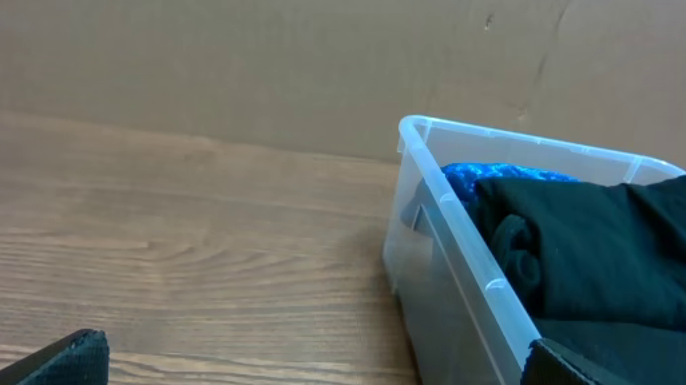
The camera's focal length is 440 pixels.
- I'm trying to tell which is farther from the camera, the point at (534, 223) or the point at (532, 11).
- The point at (532, 11).
- Based on this photo, what's the distance between the point at (158, 382) and the brown cardboard wall at pixel (285, 40)?
- About 43.5 centimeters.
- How much distance separates the camera from the point at (367, 30)?
- About 56.9 centimeters.
- How far away from the viewer does the point at (534, 330) sit?
- About 17.6 centimeters.
- Could you tell me how far apart the point at (534, 223) and the point at (328, 115) really are?
- About 42.6 centimeters.
- Which sits closer to the camera, the brown cardboard wall at pixel (285, 40) or the point at (631, 369), in this frame?
- The point at (631, 369).
- The point at (328, 115) nearer to the lens than the point at (158, 382)? Yes or no?
- No.
